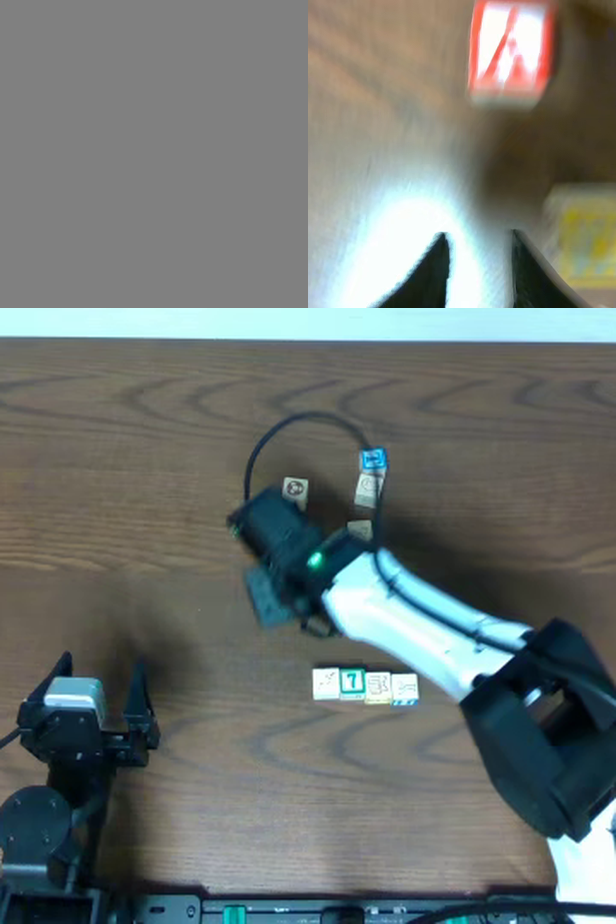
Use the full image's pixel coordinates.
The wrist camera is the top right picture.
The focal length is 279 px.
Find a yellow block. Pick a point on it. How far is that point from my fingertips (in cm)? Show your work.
Where the fingertips would meet: pixel (473, 254), depth: about 9.5 cm
Yellow block: pixel (600, 235), depth: about 10.3 cm
Ahead = object depth - fingertip depth = 10.3 - 9.5 = 0.8 cm
Right of the fingertips: about 4.7 cm
Down from the fingertips: about -0.4 cm
Total distance = sqrt(ahead^2 + right^2 + down^2) = sqrt(0.8^2 + 4.7^2 + (-0.4)^2) = 4.8 cm
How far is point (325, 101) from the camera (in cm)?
14.0
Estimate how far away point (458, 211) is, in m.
0.138
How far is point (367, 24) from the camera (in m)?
0.136
